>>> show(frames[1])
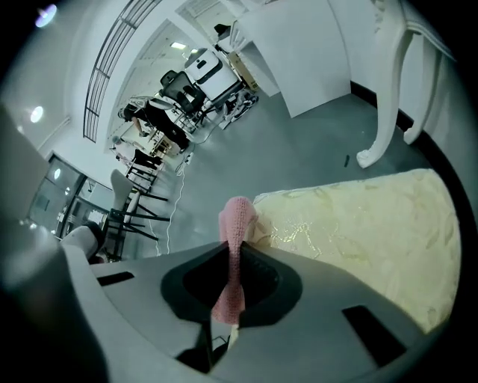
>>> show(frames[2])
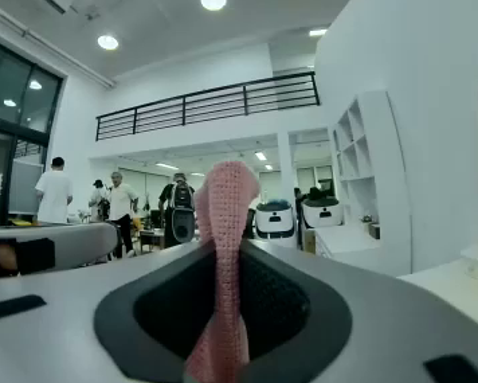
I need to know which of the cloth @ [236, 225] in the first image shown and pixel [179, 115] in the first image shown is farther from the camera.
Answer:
pixel [179, 115] in the first image shown
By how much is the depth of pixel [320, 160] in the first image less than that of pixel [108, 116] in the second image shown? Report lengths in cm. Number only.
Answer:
424.5
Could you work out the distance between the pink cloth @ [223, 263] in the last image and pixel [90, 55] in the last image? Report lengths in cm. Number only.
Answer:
671.2
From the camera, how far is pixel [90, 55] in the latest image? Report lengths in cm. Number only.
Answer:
397.2
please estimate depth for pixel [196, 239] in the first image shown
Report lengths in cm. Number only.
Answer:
77.2
